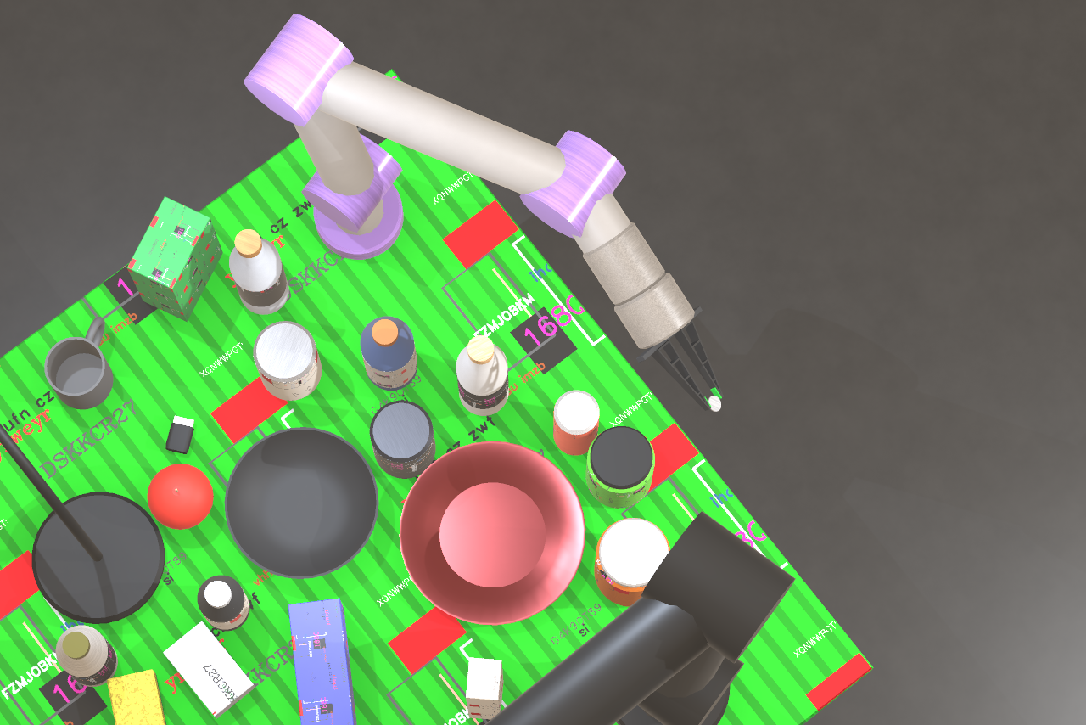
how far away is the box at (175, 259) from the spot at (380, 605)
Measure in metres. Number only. 0.48
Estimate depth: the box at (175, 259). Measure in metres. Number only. 3.81
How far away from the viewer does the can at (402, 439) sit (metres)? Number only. 3.82
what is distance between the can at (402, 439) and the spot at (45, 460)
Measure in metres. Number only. 0.45
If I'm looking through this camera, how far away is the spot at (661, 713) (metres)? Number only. 3.67
